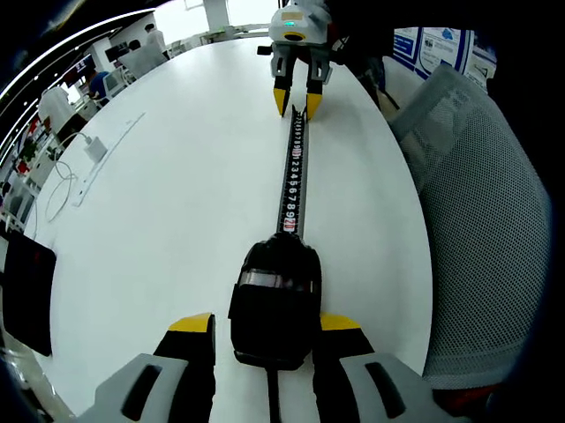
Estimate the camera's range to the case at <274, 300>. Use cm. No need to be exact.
I'd estimate 7 cm.
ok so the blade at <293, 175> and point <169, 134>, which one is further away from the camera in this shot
That would be point <169, 134>.
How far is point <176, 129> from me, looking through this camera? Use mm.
288 mm.
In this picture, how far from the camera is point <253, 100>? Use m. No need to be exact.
0.31 m, roughly.
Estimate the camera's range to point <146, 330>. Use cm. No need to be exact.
It's about 14 cm away.
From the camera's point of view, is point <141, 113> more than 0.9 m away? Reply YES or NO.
NO
